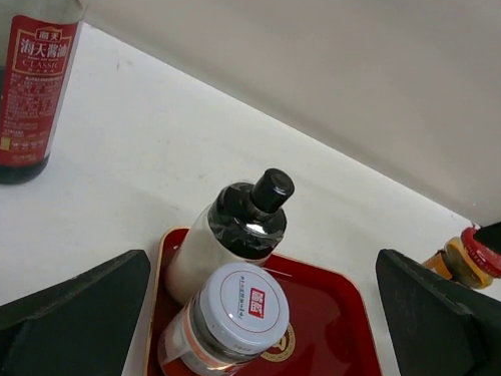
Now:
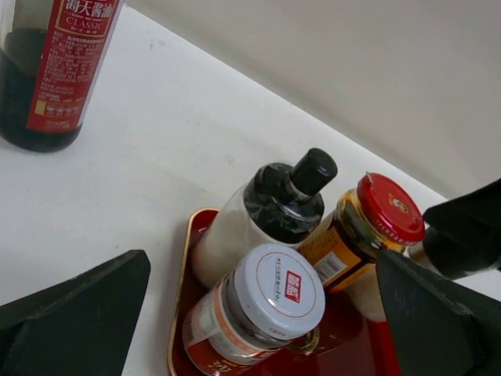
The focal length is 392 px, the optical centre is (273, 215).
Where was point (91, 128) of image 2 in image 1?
[59, 155]
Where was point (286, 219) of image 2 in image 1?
[248, 238]
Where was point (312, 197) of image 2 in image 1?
[272, 214]
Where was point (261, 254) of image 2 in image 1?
[225, 273]
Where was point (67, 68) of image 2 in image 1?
[28, 106]
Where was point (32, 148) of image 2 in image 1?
[1, 182]
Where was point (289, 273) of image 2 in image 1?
[252, 290]
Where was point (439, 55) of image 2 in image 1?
[402, 58]
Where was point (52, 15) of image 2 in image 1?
[8, 59]
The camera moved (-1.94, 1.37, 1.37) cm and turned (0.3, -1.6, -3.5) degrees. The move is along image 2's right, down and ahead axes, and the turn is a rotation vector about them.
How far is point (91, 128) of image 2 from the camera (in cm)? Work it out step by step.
Match in image 1: (59, 155)
Lens distortion: small
With the camera's turn undone = (59, 155) rotated by (-0.3, 1.6, 3.5) degrees = (77, 146)
Disparity in y = 146 - 128 = 18 px
Pixels from centre = 146 - 215 = -69 px
Depth = (focal length * move down - pixels from centre * move ahead) / disparity = (392 * 1.37 - (-69) * 1.37) / 18 = (537.04 - (-94.53)) / 18 = 631.57 / 18 = 35.1 cm
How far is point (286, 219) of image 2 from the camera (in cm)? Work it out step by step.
Match in image 1: (248, 238)
Lens distortion: small
With the camera's turn undone = (248, 238) rotated by (-0.3, 1.6, 3.5) degrees = (258, 239)
Disparity in x = 258 - 286 = -28 px
Pixels from centre = 258 - 273 = -15 px
Depth = (focal length * move right - pixels from centre * move ahead) / disparity = (392 * (-1.94) - (-15) * 1.37) / (-28) = (-760.48 - (-20.55)) / (-28) = -739.93 / (-28) = 26.4 cm
